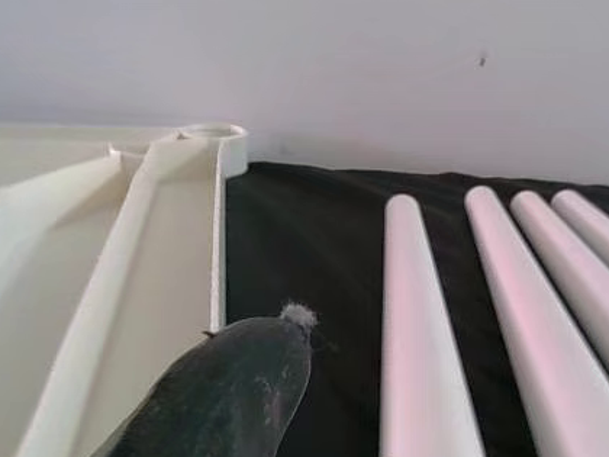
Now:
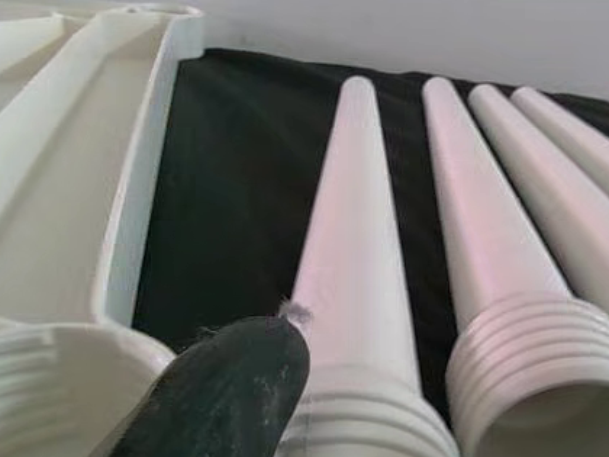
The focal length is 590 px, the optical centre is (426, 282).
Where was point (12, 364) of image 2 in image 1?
out of view
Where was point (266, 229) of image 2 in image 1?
[334, 394]
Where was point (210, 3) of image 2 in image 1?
[253, 120]
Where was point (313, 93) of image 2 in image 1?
[355, 206]
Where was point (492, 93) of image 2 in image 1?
[535, 201]
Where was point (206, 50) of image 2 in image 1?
[249, 165]
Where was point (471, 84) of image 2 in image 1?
[510, 188]
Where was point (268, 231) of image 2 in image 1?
[337, 396]
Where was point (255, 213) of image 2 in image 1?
[321, 373]
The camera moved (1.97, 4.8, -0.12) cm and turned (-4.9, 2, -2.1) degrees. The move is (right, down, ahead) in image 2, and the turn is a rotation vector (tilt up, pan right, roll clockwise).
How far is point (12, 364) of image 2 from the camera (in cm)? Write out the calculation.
Same point in image 1: out of view, so can't triangulate
Depth by eye ~ 13.1 cm
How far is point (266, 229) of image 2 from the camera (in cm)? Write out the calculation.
Same point in image 1: (334, 394)
Lens distortion: small
Corrected for the turn = (334, 394) rotated by (4.9, -2, 2.1) degrees = (311, 339)
Shift in y = 339 - 229 = 110 px
Pixels from centre = 339 - 282 = 57 px
Depth = (focal length * move down - pixels from centre * move ahead) / shift = (590 * 4.8 - 57 * (-0.12)) / 110 = (2832 - (-6.84)) / 110 = 2838.84 / 110 = 25.8 cm
